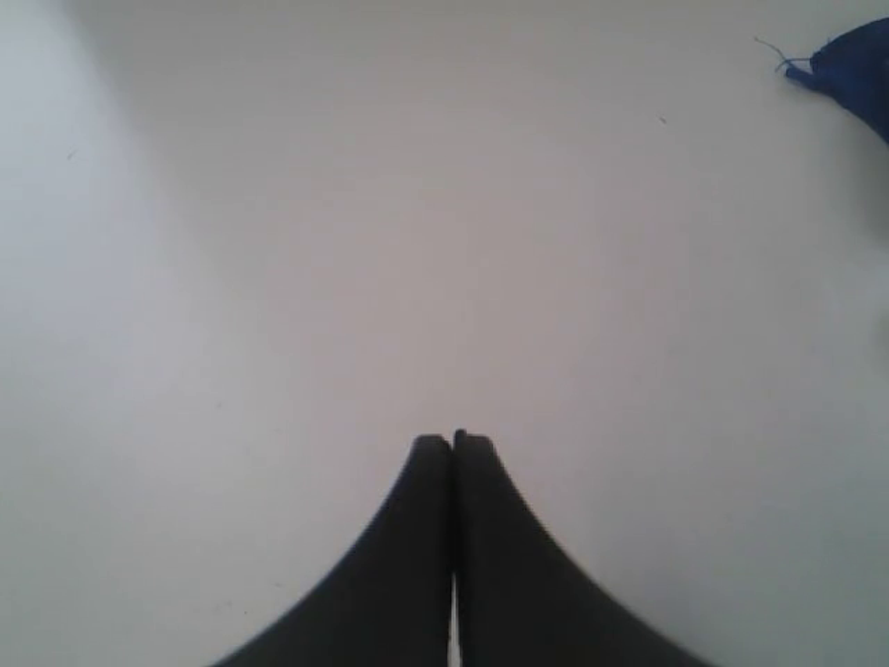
### Left or right of the claw is the blue towel located at (850, 70)?
Right.

### Along the approach direction, how far must the gripper still advance to reach the blue towel located at (850, 70), in cm?
29.9 cm.

